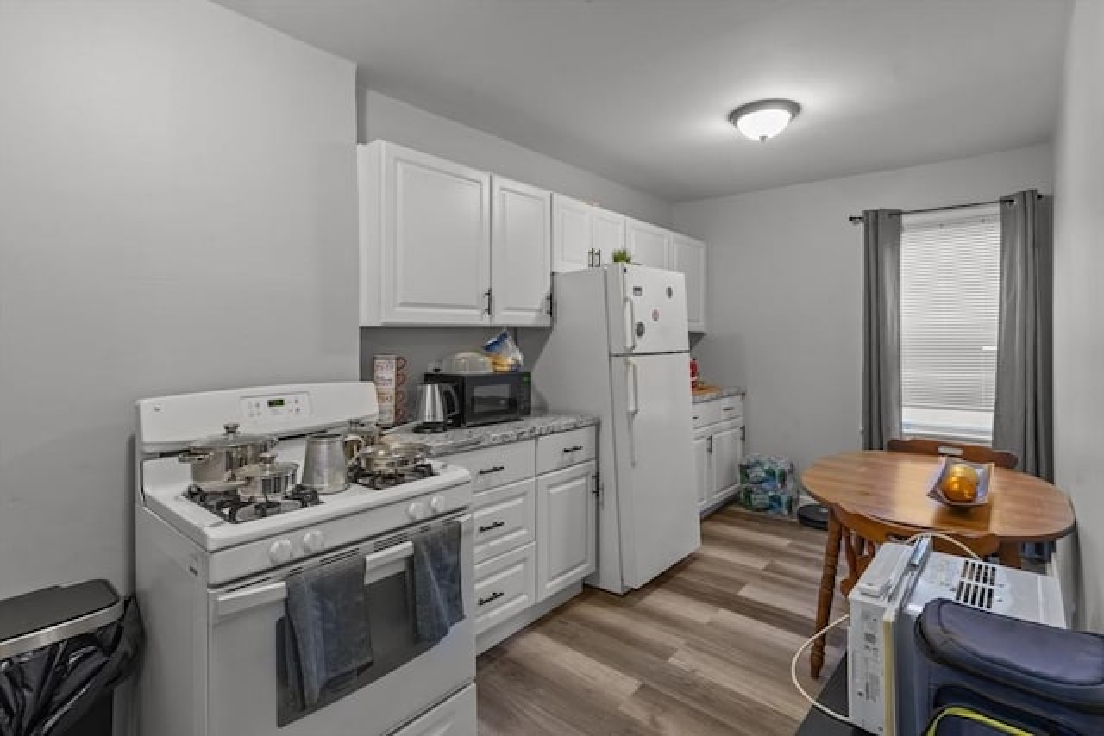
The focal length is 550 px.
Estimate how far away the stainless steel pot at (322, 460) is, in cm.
160.1
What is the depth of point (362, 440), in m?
1.787
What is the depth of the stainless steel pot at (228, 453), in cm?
153.3
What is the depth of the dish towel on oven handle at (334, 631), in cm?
136.8
